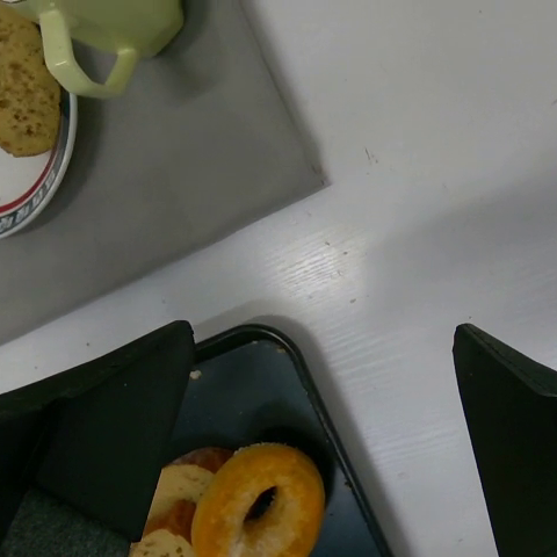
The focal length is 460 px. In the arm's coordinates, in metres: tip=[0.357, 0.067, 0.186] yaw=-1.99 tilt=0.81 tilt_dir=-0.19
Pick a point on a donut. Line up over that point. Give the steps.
Donut: at (224, 530)
Where the gripper would land: (389, 281)
Error right in the image ~ -0.098 m
Error up in the image ~ -0.160 m
Image right, in the arm's axes = (cos(yaw), sin(yaw)) = (cos(-1.99), sin(-1.99)) = (-0.407, -0.913)
Image up, in the arm's axes = (-sin(yaw), cos(yaw)) = (0.913, -0.407)
Move = error right * image right + error up * image up = -0.098 * (-0.407, -0.913) + (-0.160) * (0.913, -0.407) = (-0.106, 0.155) m
Target = tip + move = (0.357, 0.067) + (-0.106, 0.155) = (0.251, 0.222) m
Distance to move = sqrt((-0.106)**2 + 0.155**2) = 0.188 m
Lined up before the move (within 0.02 m)? 0.188 >= 0.02, so no
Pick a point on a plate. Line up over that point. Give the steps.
Plate: at (5, 190)
Where the gripper would land: (389, 281)
Error right in the image ~ -0.297 m
Error up in the image ~ 0.065 m
Image right, in the arm's axes = (cos(yaw), sin(yaw)) = (cos(-1.99), sin(-1.99)) = (-0.407, -0.913)
Image up, in the arm's axes = (-sin(yaw), cos(yaw)) = (0.913, -0.407)
Move = error right * image right + error up * image up = -0.297 * (-0.407, -0.913) + 0.065 * (0.913, -0.407) = (0.180, 0.245) m
Target = tip + move = (0.357, 0.067) + (0.180, 0.245) = (0.537, 0.312) m
Distance to move = sqrt(0.180**2 + 0.245**2) = 0.304 m
Lined up before the move (within 0.02 m)? 0.304 >= 0.02, so no
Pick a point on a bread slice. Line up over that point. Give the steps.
Bread slice: at (7, 89)
Where the gripper would land: (389, 281)
Error right in the image ~ -0.260 m
Error up in the image ~ 0.132 m
Image right, in the arm's axes = (cos(yaw), sin(yaw)) = (cos(-1.99), sin(-1.99)) = (-0.407, -0.913)
Image up, in the arm's axes = (-sin(yaw), cos(yaw)) = (0.913, -0.407)
Move = error right * image right + error up * image up = -0.260 * (-0.407, -0.913) + 0.132 * (0.913, -0.407) = (0.226, 0.184) m
Target = tip + move = (0.357, 0.067) + (0.226, 0.184) = (0.583, 0.251) m
Distance to move = sqrt(0.226**2 + 0.184**2) = 0.291 m
Lined up before the move (within 0.02 m)? 0.291 >= 0.02, so no
